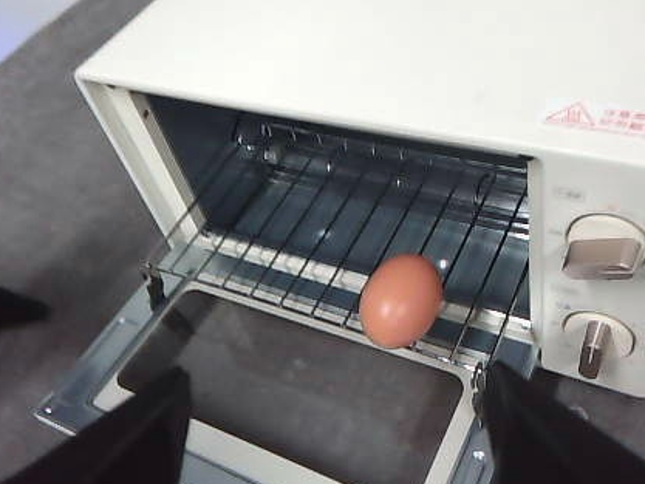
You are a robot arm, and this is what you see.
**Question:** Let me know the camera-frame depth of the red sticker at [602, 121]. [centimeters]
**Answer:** 30.8 centimeters

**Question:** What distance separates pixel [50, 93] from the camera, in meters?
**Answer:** 0.821 meters

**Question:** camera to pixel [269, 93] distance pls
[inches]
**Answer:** 14.8 inches

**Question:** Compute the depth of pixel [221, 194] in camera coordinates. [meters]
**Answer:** 0.553 meters

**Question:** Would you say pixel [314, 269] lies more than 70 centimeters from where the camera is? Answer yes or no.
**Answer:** no

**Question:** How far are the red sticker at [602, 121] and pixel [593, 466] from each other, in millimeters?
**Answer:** 254 millimeters

